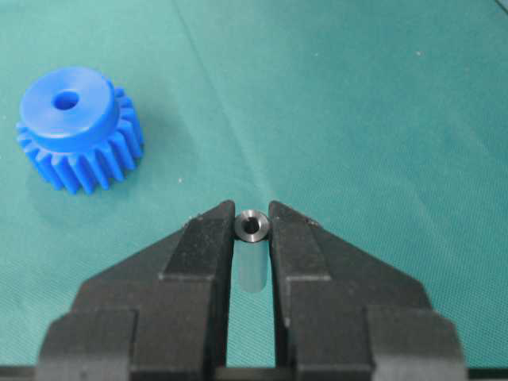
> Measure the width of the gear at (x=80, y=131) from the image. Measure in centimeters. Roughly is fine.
6 centimetres.
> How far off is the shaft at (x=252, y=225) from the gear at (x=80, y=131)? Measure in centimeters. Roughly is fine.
15 centimetres.
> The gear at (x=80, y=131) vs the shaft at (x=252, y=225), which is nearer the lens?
The shaft.
